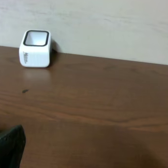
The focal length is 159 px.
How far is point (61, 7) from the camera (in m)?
0.516
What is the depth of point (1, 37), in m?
0.587
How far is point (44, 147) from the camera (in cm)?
26.5
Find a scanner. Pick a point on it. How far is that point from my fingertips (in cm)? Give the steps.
Where the fingertips would meet: at (101, 137), depth ≈ 9.5 cm
Scanner: at (35, 48), depth ≈ 45.8 cm
Forward = object depth - fingertip depth = 45.8 - 9.5 = 36.3 cm
Right of the fingertips ≈ -19.3 cm
Down from the fingertips ≈ -12.6 cm
Straight-line distance = √(forward² + right² + down²) = √(36.3² + (-19.3)² + (-12.6)²) = 43.0 cm
